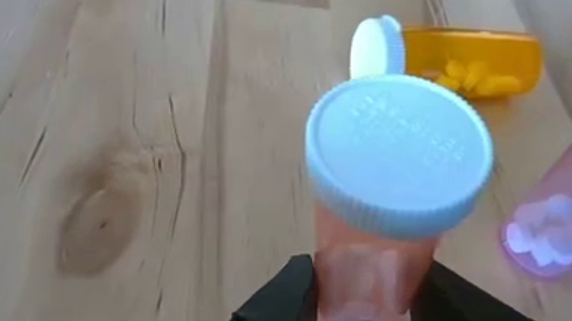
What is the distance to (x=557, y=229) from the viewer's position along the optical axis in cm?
11.8

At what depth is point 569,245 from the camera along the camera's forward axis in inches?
4.70

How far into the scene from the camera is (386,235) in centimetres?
6.6

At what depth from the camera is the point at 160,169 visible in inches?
5.39

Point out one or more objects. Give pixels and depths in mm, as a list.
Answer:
- upright pink bottle (387, 215): 63 mm

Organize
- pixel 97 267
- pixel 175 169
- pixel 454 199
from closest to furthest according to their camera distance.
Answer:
1. pixel 454 199
2. pixel 97 267
3. pixel 175 169

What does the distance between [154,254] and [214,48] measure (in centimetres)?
8.0

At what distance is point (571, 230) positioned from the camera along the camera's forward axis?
116 millimetres

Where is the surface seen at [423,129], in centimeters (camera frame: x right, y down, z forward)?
(2.0, -0.5, 7.0)

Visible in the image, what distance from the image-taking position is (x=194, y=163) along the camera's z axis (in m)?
0.14

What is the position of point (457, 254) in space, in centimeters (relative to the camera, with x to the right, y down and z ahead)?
(4.9, 2.7, 13.2)

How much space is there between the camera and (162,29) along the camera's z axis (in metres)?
0.17

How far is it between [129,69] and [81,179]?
0.04 metres

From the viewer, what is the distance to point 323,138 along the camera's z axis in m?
0.07

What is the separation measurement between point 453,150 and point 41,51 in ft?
0.46

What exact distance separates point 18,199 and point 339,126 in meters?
0.09

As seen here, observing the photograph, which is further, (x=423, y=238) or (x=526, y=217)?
(x=526, y=217)

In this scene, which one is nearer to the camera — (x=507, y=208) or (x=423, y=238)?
(x=423, y=238)
